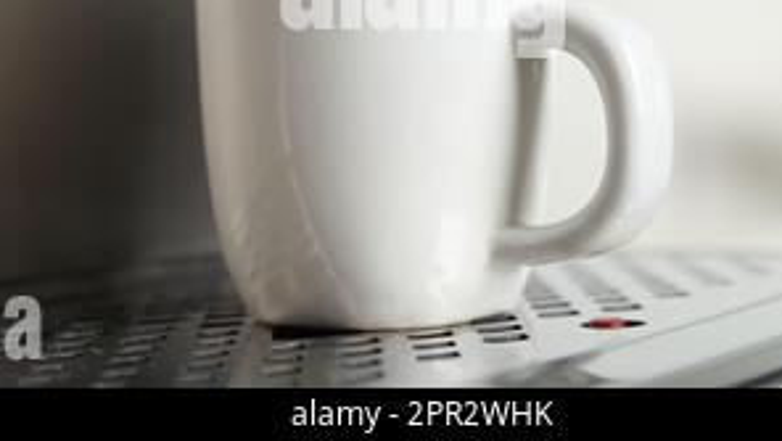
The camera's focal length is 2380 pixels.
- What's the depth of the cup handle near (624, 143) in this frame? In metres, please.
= 0.546
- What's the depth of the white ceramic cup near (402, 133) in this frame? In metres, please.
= 0.543
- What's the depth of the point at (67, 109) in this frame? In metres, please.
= 0.621
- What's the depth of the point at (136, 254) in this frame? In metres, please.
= 0.638
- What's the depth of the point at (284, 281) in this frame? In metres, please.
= 0.552
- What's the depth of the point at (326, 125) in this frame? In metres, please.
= 0.542
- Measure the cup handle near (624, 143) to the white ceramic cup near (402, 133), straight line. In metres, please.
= 0.051
